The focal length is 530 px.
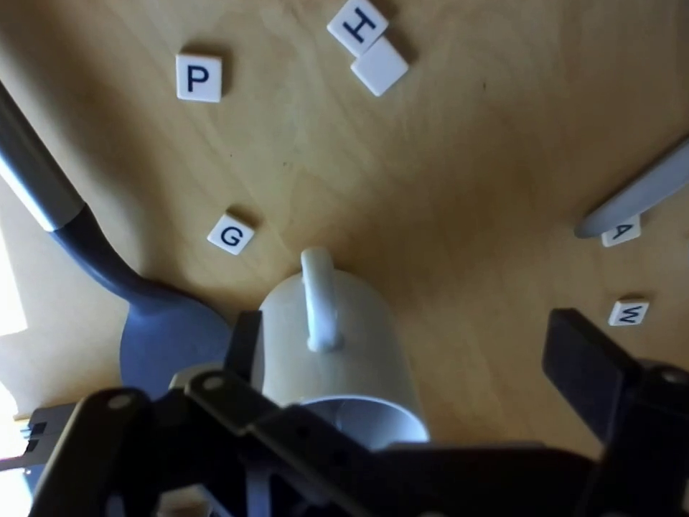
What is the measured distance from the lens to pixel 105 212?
0.831ft

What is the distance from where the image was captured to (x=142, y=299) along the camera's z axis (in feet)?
0.886

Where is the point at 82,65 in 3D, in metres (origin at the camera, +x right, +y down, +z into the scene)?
(-0.109, -0.080, 0.212)

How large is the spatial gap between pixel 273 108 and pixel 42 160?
0.098m

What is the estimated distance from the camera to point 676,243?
30.1cm

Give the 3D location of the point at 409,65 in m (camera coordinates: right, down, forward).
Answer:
(0.027, -0.082, 0.227)

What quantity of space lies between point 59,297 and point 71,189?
9.2cm

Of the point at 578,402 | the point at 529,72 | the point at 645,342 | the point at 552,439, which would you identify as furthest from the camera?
the point at 552,439

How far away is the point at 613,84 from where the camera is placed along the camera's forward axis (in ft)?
0.793

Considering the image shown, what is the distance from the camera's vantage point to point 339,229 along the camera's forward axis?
273 mm

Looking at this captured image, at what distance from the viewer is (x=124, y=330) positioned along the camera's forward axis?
29.3cm

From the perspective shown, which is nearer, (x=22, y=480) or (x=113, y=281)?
(x=113, y=281)

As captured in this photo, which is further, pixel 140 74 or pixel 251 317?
pixel 140 74

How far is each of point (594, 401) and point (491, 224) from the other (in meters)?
0.153

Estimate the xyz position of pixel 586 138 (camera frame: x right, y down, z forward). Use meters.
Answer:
(0.113, -0.057, 0.257)

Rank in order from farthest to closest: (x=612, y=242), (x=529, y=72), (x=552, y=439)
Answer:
(x=552, y=439) → (x=612, y=242) → (x=529, y=72)

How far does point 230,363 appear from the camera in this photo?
4.96 inches

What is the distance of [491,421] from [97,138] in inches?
12.56

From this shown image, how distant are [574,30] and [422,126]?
7.1cm

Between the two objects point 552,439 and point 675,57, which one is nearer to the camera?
point 675,57

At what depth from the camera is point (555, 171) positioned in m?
0.266

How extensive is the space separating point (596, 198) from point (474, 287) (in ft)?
0.254

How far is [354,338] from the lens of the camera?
230mm
